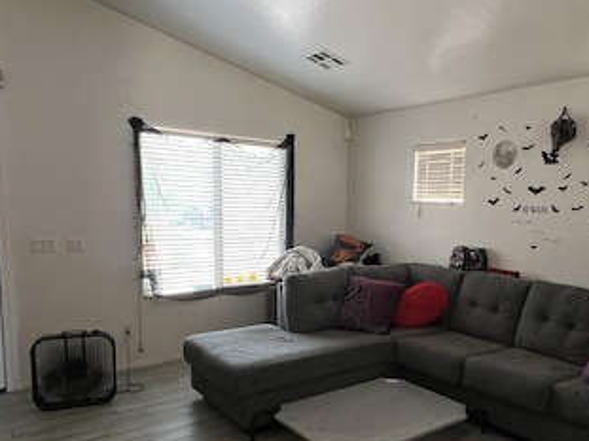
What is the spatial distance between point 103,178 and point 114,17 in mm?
1272

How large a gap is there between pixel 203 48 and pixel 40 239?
2.11 meters

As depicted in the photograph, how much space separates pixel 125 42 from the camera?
4.22 metres

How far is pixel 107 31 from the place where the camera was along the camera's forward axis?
4143 millimetres

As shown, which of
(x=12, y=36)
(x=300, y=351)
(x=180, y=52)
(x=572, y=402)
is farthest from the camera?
(x=180, y=52)

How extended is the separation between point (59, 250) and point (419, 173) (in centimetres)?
321

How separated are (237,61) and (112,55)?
3.44 ft

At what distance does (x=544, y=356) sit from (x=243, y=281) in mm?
2882

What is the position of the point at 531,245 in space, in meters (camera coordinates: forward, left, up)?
(3.63, -1.91, -0.21)

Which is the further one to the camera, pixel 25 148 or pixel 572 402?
pixel 25 148

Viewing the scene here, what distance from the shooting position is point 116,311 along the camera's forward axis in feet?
13.7

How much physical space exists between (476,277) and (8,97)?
3735 mm

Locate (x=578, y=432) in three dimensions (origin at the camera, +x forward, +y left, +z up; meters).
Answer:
(2.38, -1.58, -1.18)

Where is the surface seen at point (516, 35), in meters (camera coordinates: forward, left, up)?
(3.04, -1.43, 1.16)

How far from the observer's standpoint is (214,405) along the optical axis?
3297mm

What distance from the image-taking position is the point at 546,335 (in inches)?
122

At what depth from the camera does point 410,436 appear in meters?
2.34

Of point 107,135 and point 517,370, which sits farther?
point 107,135

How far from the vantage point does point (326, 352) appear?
10.2 ft

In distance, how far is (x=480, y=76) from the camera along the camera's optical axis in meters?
3.74

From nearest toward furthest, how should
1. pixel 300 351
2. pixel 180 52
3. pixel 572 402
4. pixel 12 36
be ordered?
1. pixel 572 402
2. pixel 300 351
3. pixel 12 36
4. pixel 180 52

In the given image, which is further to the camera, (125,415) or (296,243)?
(296,243)

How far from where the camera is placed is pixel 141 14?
413cm
